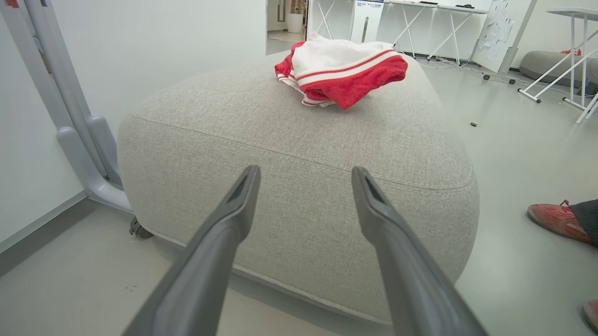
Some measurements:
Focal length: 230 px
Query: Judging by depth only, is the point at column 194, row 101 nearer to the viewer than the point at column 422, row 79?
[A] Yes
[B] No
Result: [A]
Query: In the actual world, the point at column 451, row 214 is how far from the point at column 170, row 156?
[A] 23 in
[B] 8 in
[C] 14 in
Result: [C]
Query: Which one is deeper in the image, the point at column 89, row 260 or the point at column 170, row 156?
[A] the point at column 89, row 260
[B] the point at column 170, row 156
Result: [A]
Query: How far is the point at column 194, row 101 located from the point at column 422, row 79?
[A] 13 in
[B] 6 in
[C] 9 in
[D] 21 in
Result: [D]
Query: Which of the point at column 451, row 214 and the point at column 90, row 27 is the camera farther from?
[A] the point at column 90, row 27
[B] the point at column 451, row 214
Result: [A]
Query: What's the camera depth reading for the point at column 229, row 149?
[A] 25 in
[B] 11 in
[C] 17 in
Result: [B]
